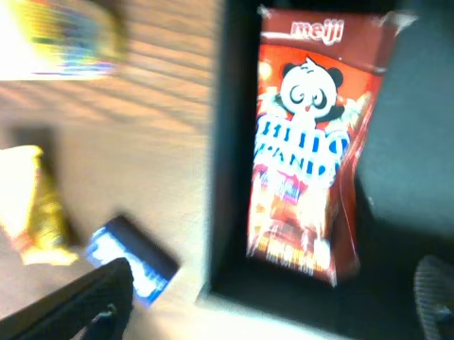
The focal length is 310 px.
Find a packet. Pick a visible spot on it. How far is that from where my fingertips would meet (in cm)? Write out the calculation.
Where the fingertips would meet: at (268, 281), depth ~ 9.5 cm
Packet: at (19, 187), depth ~ 27.1 cm
Ahead = object depth - fingertip depth = 27.1 - 9.5 = 17.6 cm
Right of the fingertips ~ -22.3 cm
Down from the fingertips ~ -1.8 cm
Distance = sqrt(ahead**2 + right**2 + down**2) = sqrt(17.6**2 + (-22.3)**2 + (-1.8)**2) = 28.5 cm
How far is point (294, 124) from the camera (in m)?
0.158
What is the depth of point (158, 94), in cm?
24.0
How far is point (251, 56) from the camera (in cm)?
16.1
